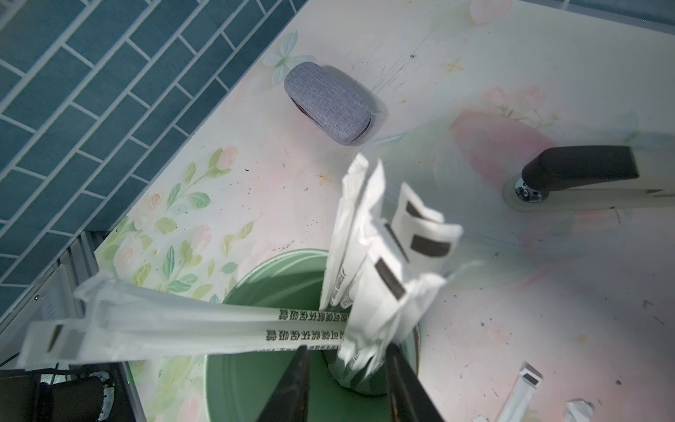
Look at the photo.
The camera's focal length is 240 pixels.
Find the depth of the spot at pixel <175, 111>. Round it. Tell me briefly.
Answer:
Looks like 18 inches.
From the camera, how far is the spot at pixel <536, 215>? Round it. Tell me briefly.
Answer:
Maybe 9 inches.
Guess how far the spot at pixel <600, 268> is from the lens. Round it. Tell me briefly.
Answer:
8 inches, roughly.
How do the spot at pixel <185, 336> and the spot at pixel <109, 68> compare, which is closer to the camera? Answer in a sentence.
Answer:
It's the spot at pixel <185, 336>.
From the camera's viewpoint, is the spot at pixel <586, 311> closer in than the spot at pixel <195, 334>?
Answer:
no
